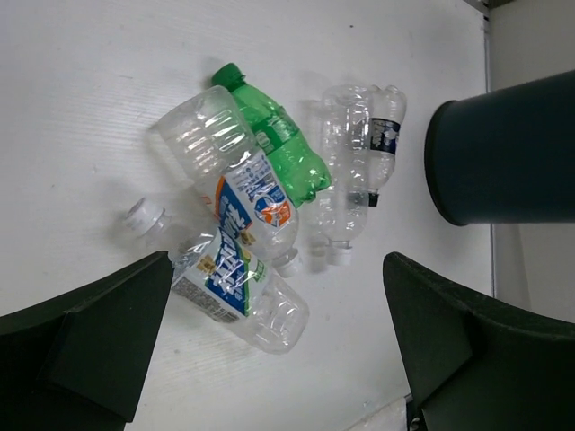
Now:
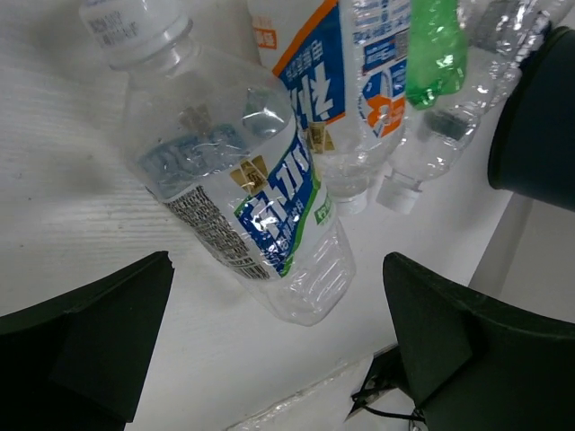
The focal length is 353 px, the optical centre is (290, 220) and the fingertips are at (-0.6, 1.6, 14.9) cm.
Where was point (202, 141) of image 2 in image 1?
[186, 255]
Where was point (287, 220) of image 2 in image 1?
[236, 283]
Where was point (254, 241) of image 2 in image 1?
[221, 298]
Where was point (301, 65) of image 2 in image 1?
[223, 207]
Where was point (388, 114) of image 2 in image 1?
[278, 213]
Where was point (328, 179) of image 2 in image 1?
[260, 256]
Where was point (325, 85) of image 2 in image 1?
[236, 212]
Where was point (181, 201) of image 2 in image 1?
[177, 285]
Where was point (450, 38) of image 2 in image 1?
[308, 162]
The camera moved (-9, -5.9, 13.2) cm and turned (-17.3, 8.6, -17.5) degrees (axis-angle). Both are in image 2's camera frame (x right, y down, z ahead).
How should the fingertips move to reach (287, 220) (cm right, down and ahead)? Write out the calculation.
In image 1: (236, 283)
Lens distortion: small
With the camera's turn undone = (236, 283) rotated by (17.3, -8.6, 17.5) degrees = (180, 149)
Disparity in x = 180 - 287 = -107 px
Pixels from centre = 180 - 290 = -110 px
Depth = (focal length × move right - pixels from centre × move ahead) / disparity = (353 × (-9) - (-110) × 13.2) / (-107) = (-3177 - (-1452)) / (-107) = -1725 / (-107) = 16.1 cm
Right of the camera = (x - centre x) × depth / focal length = (287 - 290) × 16.1 / 353 = -0.1 cm
Down from the camera = (y - centre y) × depth / focal length = (220 - 220) × 16.1 / 353 = 0.0 cm
From the fingertips = (right, down, depth) - fingertips = (-0.1, 0.0, 16.1) - (-0.6, 1.6, 14.9) = (0.5, -1.6, 1.2) cm
Between the fingers? no
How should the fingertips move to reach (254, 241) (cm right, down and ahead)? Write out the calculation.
In image 1: (221, 298)
Lens distortion: small
With the camera's turn undone = (221, 298) rotated by (17.3, -8.6, 17.5) degrees = (161, 159)
Disparity in x = 161 - 254 = -93 px
Pixels from centre = 161 - 290 = -129 px
Depth = (focal length × move right - pixels from centre × move ahead) / disparity = (353 × (-9) - (-129) × 13.2) / (-93) = (-3177 - (-1702.8)) / (-93) = -1474.2 / (-93) = 15.9 cm
Right of the camera = (x - centre x) × depth / focal length = (254 - 290) × 15.9 / 353 = -1.6 cm
Down from the camera = (y - centre y) × depth / focal length = (241 - 220) × 15.9 / 353 = 0.9 cm
From the fingertips = (right, down, depth) - fingertips = (-1.6, 0.9, 15.9) - (-0.6, 1.6, 14.9) = (-1.0, -0.7, 1.0) cm
Between the fingers? maybe
